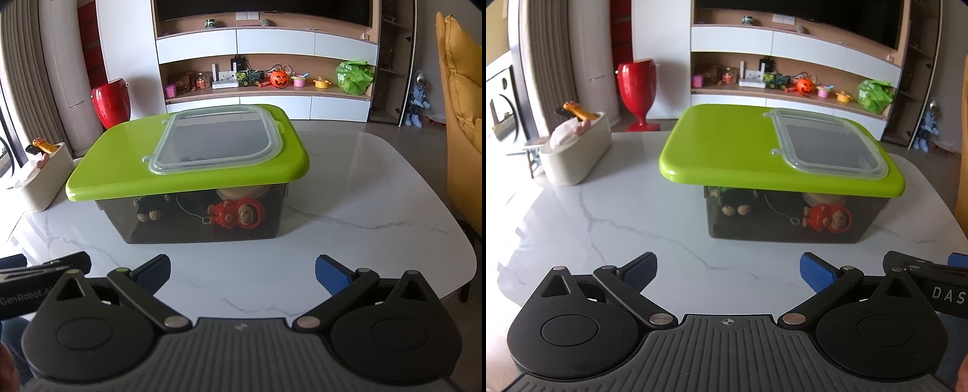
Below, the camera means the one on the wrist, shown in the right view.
the lime green lid at (727,150) camera distance (cm) ... 28.6
the dark plush toy at (736,202) depth estimate (cm) ... 29.2
estimated depth of the red vase at (636,90) (cm) ... 119.5
front-most of the cream tissue holder at (580,154), the red doll at (829,217) ... red doll
farther one between the white marble table at (621,217) and the spot at pixel (709,161) ... white marble table at (621,217)
the spot at pixel (554,253) z-depth (cm) ... 30.8
nearest to cam (the spot at pixel (856,134)|the spot at pixel (651,79)) ... spot at pixel (856,134)
3D distance between the red vase at (636,90) and the lime green lid at (727,150) (cm) ... 121.9
